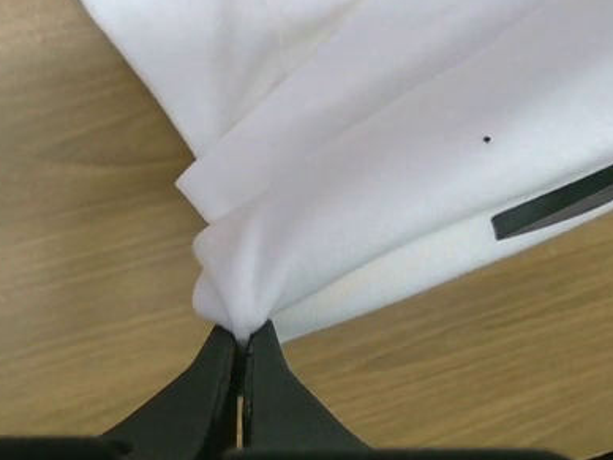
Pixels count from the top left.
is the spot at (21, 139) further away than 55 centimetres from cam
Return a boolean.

false

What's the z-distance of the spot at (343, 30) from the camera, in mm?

I'd say 242 millimetres.

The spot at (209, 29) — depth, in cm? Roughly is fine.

Looks like 24 centimetres.

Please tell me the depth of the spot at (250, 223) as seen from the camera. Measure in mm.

140 millimetres, roughly.

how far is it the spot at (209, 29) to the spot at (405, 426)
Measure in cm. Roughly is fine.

Somewhere around 23 centimetres.

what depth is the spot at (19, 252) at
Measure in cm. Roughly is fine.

I'd estimate 25 centimetres.

